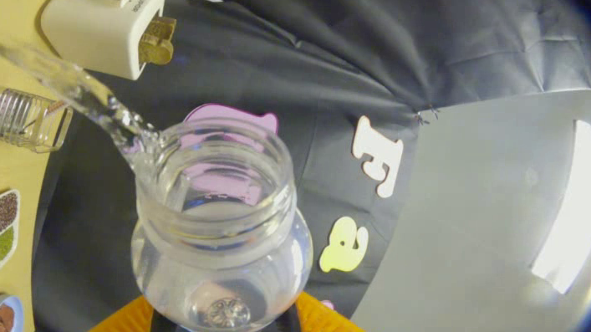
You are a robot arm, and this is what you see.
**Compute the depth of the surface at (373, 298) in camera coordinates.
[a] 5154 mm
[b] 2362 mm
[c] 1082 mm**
c

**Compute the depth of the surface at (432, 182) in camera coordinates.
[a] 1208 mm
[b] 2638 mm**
a

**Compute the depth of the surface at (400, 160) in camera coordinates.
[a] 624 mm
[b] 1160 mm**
b

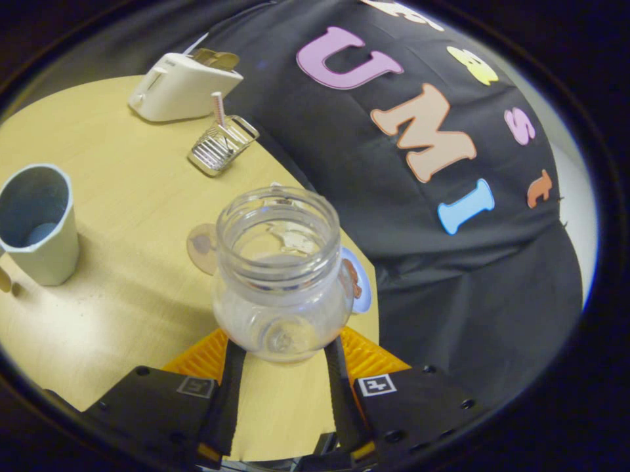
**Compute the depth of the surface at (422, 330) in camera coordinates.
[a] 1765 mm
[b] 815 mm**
b

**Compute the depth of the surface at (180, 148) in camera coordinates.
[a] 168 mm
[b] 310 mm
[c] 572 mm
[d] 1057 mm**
b

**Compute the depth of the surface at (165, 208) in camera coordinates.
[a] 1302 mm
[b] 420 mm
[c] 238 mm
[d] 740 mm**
c

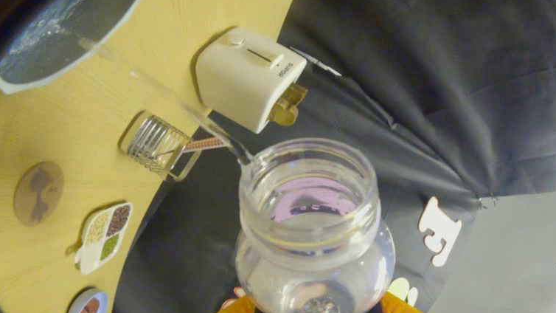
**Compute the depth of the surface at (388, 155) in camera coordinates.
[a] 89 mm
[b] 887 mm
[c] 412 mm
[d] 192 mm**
b

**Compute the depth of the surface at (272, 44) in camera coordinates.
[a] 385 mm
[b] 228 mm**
a

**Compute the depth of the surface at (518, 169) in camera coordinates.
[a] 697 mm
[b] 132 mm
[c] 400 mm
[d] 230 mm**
a

